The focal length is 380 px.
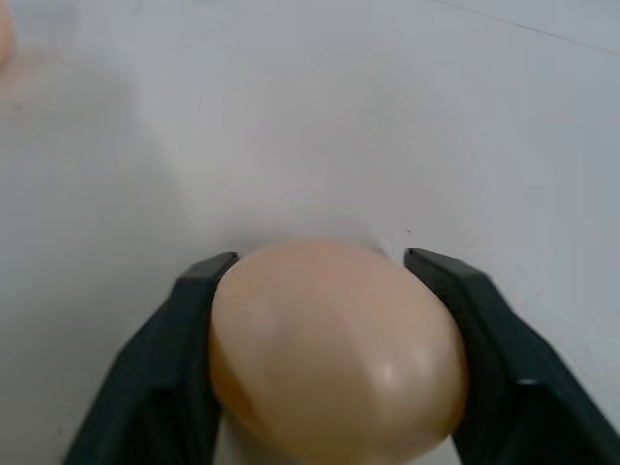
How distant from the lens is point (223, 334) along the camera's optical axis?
67 mm

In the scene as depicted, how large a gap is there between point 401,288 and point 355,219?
5.9 cm

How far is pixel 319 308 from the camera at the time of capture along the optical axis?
0.064m

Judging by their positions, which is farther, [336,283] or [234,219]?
[234,219]

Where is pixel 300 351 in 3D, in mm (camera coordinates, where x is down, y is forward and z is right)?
(19, 62, -1)

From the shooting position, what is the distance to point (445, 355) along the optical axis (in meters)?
0.064

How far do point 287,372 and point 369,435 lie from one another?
16mm

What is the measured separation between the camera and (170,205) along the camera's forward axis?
0.125m

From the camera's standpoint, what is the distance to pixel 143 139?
0.459ft

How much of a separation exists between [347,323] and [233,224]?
70 mm

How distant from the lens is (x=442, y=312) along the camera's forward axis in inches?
2.77

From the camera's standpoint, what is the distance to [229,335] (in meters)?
0.066

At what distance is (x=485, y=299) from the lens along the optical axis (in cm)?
6.8

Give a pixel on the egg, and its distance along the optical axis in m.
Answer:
(333,353), 0.061 m

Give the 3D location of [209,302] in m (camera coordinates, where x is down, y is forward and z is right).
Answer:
(0.013, 0.071, -0.018)

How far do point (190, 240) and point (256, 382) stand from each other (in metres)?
0.066

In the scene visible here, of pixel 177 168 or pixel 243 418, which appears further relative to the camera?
pixel 177 168
